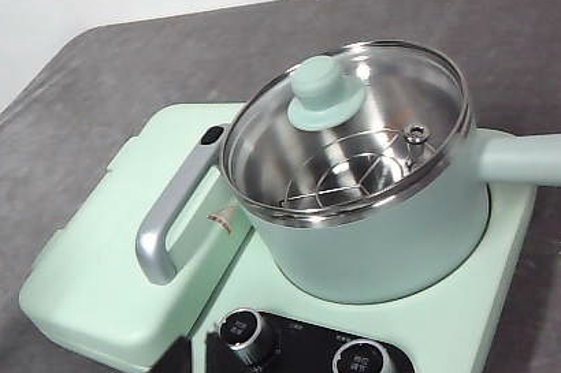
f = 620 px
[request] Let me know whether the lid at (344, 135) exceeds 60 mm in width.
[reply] yes
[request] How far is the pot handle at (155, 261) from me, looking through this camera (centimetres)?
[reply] about 43.5 cm
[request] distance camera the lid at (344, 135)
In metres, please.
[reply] about 0.385 m
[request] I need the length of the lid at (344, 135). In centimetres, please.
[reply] about 15.2 cm
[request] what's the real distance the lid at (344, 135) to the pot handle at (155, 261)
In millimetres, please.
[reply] about 155 mm
